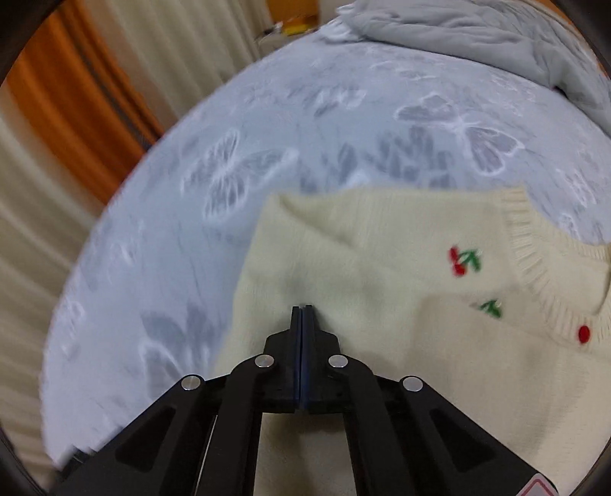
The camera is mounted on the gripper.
Q1. Camera distance of the small cream knitted cardigan seen at x=382, y=266? Report lengths in centimetres. A rough figure will do.
A1. 13

Q2. Measure the straight-line distance from the point at x=277, y=75 to the small cream knitted cardigan seen at x=382, y=266. Report lengths in centimetres. A rough figure will do.
A2. 45

Q3. I'd like the distance from the camera to the point at x=505, y=299. Report lengths in centimetres. A rough figure will do.
A3. 10

Q4. What's the length of the vector from the point at x=389, y=63 to the point at x=214, y=79? Report lengths in centimetres. A rough figure will do.
A4. 111

Q5. how far is it the point at x=376, y=356 to the point at x=505, y=299
Report lengths in centimetres. A rough figure will do.
A5. 9

Q6. what is distance of the point at x=214, y=79 to the camera
Report lengths in centimetres. A rough figure will do.
A6. 97

Q7. I'd like the distance from the camera to the point at x=389, y=63. Report lengths in centimetres. A rough figure will do.
A7. 32

Q8. the camera and the point at x=206, y=274 less than 40 cm apart? Return a boolean.
A8. true

